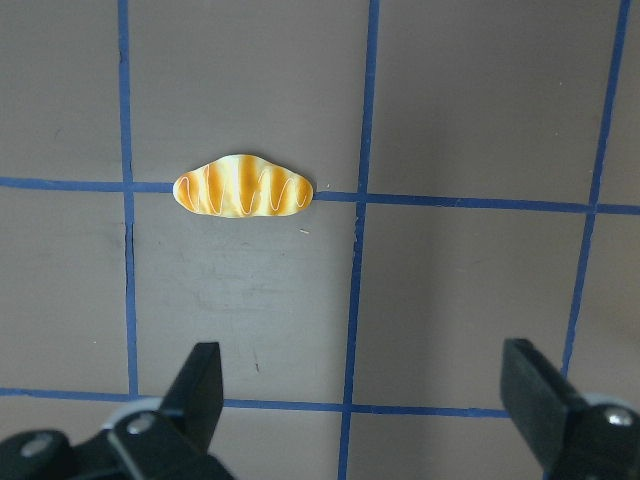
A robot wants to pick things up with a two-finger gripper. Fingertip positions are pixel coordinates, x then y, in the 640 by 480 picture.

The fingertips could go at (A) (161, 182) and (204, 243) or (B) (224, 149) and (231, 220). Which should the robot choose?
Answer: B

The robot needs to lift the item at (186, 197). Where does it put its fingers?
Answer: [[244, 143], [246, 224]]

